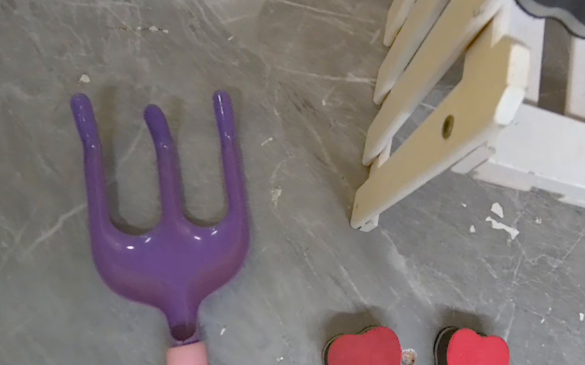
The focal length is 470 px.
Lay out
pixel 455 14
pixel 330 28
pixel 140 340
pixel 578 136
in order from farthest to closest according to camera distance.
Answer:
pixel 330 28
pixel 140 340
pixel 455 14
pixel 578 136

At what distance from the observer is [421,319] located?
0.25 m

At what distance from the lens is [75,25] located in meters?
0.28

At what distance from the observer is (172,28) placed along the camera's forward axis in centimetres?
28.2

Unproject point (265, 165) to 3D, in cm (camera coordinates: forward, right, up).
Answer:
(26.9, -1.2, 0.7)

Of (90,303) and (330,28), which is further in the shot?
(330,28)

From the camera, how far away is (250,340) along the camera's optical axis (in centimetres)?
24.6

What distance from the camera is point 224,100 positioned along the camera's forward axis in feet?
0.85

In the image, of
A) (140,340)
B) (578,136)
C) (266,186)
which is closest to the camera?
(578,136)

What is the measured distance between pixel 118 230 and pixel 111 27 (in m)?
0.10

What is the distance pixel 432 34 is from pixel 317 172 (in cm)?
11.4

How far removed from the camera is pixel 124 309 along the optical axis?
0.811 feet

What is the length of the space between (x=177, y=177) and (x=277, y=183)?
0.05 meters

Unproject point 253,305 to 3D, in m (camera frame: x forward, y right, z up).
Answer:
(0.251, -0.019, -0.061)

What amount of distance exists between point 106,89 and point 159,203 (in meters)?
0.06

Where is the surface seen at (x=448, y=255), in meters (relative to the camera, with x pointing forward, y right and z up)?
(0.263, 0.094, -0.041)

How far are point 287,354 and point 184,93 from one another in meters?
0.14

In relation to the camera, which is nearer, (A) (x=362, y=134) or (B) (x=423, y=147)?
(B) (x=423, y=147)

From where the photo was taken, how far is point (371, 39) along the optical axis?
0.29 metres

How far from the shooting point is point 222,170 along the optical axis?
0.871 ft

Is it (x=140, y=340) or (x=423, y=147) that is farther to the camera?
(x=140, y=340)

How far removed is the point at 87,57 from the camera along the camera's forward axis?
27.5 cm

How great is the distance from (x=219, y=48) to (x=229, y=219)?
0.09 m
